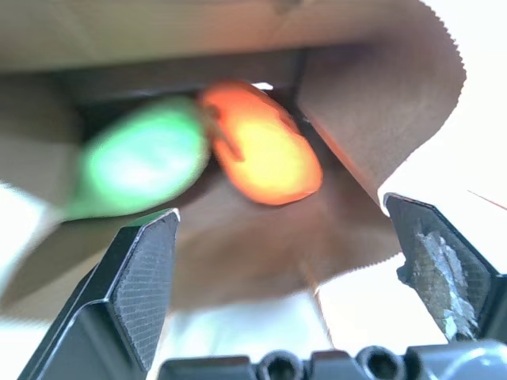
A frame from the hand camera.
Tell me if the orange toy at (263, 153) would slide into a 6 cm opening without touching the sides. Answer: yes
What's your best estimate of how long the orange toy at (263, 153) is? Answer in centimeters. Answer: about 8.0 cm
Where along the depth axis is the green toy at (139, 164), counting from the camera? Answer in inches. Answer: about 6.3 in
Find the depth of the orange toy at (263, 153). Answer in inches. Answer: about 6.6 in
